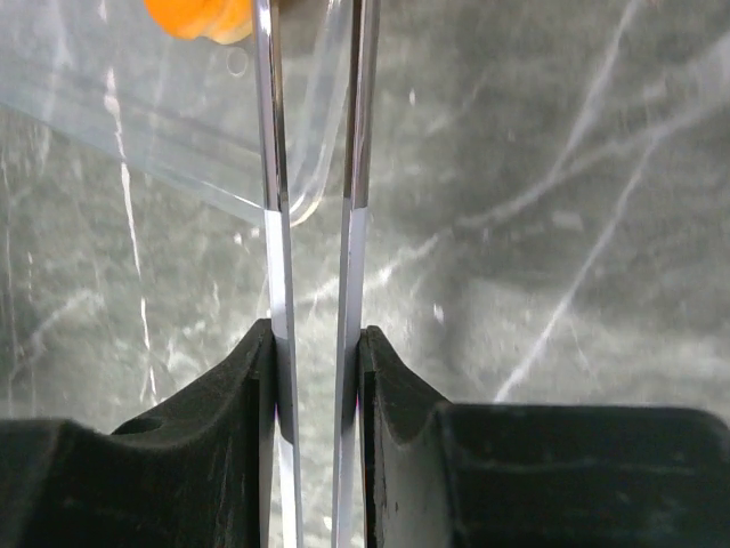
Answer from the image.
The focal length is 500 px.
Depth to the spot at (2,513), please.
roughly 3.0 centimeters
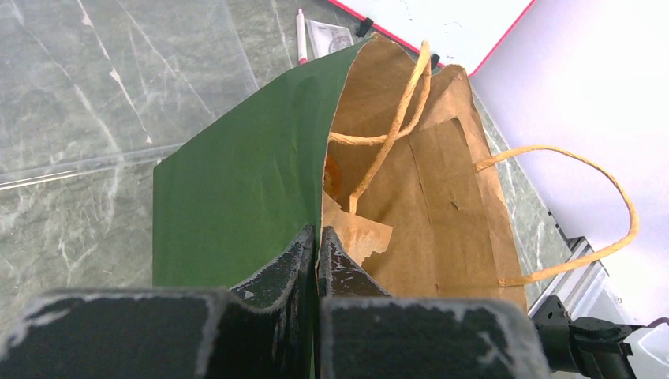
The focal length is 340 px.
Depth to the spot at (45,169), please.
roughly 31.8 centimeters
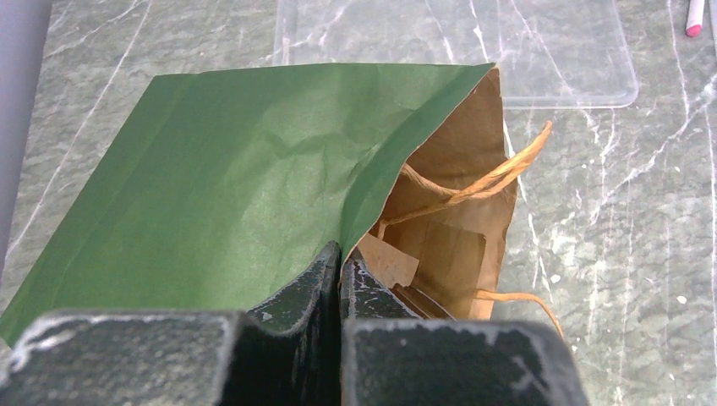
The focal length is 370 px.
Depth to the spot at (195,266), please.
roughly 20.8 centimeters
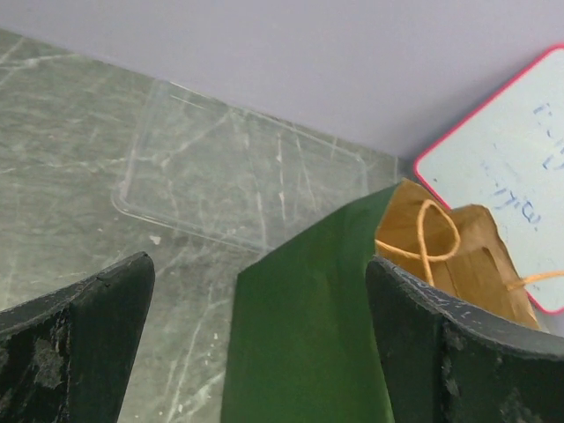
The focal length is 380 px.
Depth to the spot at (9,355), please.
roughly 6.7 centimeters
